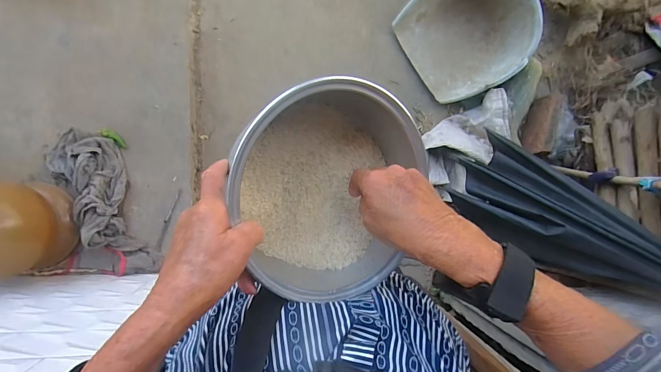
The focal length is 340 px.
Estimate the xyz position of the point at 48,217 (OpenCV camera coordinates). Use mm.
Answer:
(-679, 76, 815)

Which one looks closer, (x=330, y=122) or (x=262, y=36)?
(x=330, y=122)

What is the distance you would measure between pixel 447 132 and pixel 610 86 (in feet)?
1.961

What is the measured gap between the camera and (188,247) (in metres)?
0.246

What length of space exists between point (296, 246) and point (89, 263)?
90.5cm

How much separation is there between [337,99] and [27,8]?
1080 mm

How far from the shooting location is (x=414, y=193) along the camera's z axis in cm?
28.4

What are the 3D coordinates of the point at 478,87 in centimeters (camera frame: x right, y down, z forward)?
(50.6, -33.6, 115.5)

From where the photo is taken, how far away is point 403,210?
0.912ft

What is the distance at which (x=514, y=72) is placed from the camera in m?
1.114

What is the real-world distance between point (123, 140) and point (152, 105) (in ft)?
0.430

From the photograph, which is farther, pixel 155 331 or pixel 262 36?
pixel 262 36

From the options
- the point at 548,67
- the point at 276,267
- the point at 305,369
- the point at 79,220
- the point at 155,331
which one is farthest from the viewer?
the point at 548,67

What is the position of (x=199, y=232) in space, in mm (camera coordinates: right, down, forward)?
(-97, 34, 249)

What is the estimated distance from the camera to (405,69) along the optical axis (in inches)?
46.57

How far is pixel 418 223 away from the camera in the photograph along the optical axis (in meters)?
0.271

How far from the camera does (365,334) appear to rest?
29.0 centimetres

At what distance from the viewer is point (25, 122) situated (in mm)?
941

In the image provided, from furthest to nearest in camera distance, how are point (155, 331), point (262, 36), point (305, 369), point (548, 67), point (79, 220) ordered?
point (548, 67) > point (262, 36) > point (79, 220) > point (305, 369) > point (155, 331)

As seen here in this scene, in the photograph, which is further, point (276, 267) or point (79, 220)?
point (79, 220)

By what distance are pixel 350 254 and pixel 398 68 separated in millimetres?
954

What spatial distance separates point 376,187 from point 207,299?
0.520 ft

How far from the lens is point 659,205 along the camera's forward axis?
3.058ft
